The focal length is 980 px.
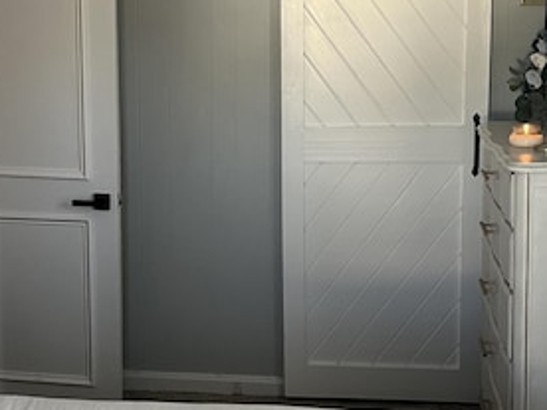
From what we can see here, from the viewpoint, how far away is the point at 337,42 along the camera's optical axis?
12.1 feet

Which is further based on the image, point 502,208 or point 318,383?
point 318,383

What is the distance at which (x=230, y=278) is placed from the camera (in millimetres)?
4032

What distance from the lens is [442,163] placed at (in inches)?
148

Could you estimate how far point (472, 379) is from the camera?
3.94m

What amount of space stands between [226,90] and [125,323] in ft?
3.53

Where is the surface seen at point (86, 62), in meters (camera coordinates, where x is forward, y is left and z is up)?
(3.64, 0.71, 0.54)

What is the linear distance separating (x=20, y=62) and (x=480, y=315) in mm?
2019

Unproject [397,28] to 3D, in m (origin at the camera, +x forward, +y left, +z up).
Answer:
(3.68, -0.46, 0.66)

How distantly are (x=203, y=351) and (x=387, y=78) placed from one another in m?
1.37

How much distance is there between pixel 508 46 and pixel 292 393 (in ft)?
5.26

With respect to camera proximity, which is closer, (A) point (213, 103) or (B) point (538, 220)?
(B) point (538, 220)

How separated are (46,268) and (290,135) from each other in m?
1.09

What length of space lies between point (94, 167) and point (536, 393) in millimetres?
1795

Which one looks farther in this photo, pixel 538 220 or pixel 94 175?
pixel 94 175

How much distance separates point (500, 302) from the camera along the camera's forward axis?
10.5 ft

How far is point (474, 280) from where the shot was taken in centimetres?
385

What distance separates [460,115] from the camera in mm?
3729

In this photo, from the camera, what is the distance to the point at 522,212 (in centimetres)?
283

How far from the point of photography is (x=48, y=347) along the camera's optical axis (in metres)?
3.89

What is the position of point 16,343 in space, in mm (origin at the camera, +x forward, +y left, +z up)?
(3894, 1033, -558)
